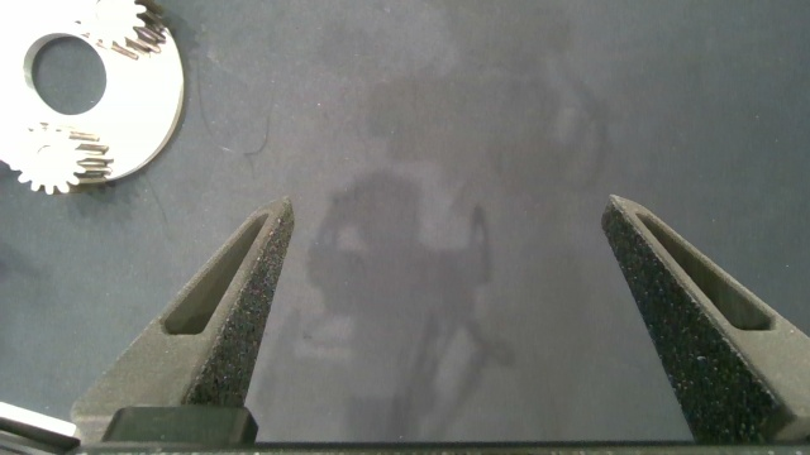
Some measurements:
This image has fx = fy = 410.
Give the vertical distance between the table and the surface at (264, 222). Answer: 7.1 in.
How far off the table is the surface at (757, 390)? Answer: 9.1 in.
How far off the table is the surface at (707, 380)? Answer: 8.6 in.
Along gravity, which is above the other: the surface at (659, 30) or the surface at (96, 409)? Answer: The surface at (96, 409).
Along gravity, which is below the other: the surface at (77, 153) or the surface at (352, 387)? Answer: The surface at (352, 387).
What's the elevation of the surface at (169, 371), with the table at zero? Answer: 8.7 in.
